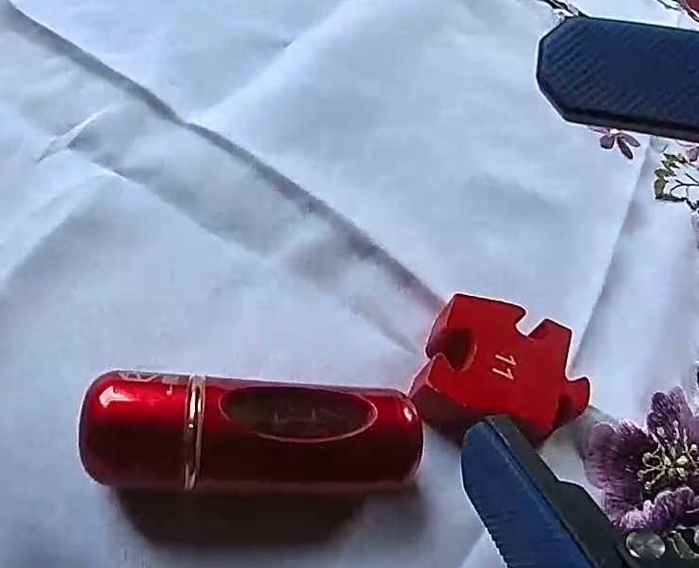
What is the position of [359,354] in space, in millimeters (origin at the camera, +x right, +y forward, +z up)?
(3, 155, -19)

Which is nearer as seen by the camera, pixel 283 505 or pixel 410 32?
pixel 283 505

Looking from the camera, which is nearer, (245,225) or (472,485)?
(472,485)

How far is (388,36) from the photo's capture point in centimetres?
23.2

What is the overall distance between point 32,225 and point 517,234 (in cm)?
15.3

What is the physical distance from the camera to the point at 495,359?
147 mm

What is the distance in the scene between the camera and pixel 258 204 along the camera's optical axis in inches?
6.73

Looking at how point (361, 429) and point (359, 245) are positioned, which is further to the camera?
point (359, 245)

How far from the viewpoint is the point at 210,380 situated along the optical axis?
0.391 ft

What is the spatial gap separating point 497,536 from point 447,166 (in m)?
0.13

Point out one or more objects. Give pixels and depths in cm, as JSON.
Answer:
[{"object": "white embroidered tablecloth", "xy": [36, 170], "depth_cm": 15.7}]

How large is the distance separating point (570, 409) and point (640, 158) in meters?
0.14

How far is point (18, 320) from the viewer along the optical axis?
13.4 cm

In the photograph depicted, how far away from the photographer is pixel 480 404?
5.50 inches

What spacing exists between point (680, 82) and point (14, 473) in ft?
0.51

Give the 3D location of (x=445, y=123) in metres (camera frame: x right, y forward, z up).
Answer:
(0.037, 0.211, 0.059)

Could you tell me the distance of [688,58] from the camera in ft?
0.26

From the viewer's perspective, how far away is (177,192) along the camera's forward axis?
0.17 metres
